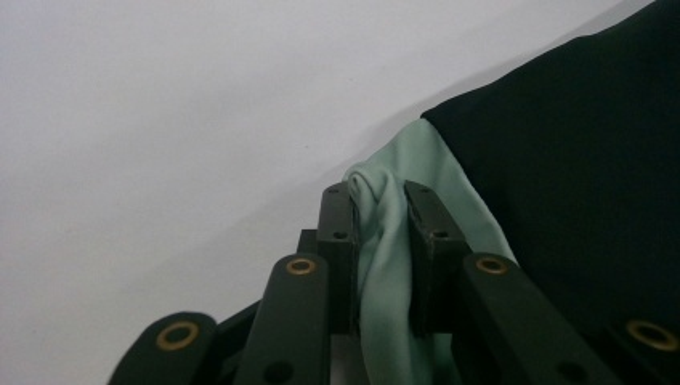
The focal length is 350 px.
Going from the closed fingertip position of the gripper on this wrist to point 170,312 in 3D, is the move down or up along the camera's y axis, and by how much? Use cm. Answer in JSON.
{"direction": "down", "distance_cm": 2.6}

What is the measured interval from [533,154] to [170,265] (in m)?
0.125

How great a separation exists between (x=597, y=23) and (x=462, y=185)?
0.157 metres

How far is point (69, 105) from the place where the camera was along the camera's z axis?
0.122 meters

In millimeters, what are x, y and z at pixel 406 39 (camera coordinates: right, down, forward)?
(31, -71, 161)

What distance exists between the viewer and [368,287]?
0.084 m

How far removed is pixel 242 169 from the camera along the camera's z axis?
11.9 cm

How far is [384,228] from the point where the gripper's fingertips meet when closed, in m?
0.021

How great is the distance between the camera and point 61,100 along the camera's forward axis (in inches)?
4.82

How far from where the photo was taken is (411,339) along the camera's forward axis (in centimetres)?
8.0

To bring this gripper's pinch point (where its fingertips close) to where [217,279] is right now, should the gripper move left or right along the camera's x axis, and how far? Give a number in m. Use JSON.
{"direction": "left", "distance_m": 0.046}

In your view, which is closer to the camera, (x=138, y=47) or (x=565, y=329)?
(x=565, y=329)

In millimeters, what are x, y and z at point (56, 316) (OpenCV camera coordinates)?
(-76, 33, 92)

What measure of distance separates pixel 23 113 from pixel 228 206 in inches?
3.12

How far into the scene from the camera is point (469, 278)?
67 millimetres

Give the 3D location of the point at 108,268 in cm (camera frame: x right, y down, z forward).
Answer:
(-6.7, 2.2, 9.9)

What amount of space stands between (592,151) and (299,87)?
0.113m

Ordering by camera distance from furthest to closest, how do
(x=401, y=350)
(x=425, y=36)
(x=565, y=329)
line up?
(x=425, y=36)
(x=401, y=350)
(x=565, y=329)

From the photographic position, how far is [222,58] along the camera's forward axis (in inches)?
5.55

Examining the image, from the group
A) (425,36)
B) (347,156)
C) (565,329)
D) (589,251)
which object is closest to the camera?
(565,329)

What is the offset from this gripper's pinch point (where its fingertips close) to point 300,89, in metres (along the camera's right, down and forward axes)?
(-0.026, -0.049, 0.025)

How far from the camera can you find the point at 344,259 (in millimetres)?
77

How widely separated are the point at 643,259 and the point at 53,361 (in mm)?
161

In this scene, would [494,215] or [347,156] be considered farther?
[347,156]

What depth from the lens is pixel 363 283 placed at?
87 mm

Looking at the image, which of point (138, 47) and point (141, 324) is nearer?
point (141, 324)
